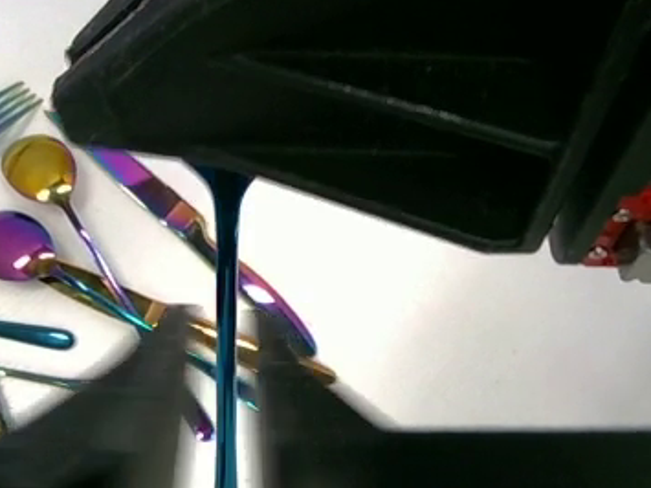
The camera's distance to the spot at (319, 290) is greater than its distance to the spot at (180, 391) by 0.304 m.
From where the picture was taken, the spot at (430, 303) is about 0.452 m away.
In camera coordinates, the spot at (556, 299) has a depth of 0.478 m.
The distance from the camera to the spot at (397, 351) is 0.438 m.
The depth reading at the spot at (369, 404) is 0.423 m.
